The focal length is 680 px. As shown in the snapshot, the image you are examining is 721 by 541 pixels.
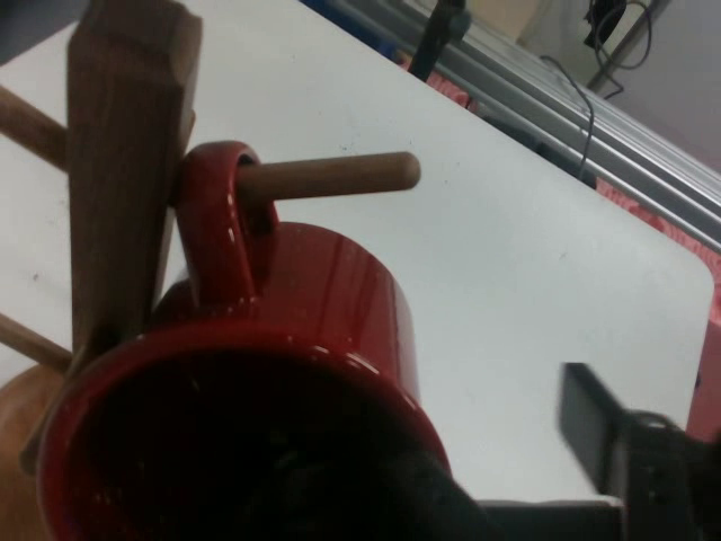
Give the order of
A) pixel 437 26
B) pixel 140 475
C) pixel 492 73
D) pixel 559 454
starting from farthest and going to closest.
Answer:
pixel 492 73, pixel 437 26, pixel 559 454, pixel 140 475

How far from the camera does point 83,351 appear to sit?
0.694 ft

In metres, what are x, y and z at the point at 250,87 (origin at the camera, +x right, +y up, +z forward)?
(-0.097, 0.160, 0.598)

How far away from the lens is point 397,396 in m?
0.148

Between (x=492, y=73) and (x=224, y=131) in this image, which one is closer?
(x=224, y=131)

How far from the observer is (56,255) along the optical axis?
0.451 m

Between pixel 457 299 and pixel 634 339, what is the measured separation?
0.532 feet

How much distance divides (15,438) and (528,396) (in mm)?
343

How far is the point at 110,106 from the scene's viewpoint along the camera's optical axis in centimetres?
13.9

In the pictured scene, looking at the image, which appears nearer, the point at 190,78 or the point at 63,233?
the point at 190,78

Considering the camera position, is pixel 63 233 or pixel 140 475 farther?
pixel 63 233

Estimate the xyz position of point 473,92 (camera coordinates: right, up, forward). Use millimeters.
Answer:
(143, 226, 871)

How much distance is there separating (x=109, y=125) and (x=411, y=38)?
2.471ft

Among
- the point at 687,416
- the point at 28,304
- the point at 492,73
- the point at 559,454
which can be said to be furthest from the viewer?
the point at 492,73

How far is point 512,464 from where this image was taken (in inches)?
18.70

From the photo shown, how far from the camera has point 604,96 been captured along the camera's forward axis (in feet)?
3.251

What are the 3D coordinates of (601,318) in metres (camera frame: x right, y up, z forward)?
(0.203, -0.041, 0.581)

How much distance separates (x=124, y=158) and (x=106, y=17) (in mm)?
30

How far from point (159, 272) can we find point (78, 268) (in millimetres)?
21

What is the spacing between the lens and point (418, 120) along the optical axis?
648 mm

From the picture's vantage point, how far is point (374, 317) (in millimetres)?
176

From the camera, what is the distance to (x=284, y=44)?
2.120ft

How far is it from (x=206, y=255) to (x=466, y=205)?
1.531 ft
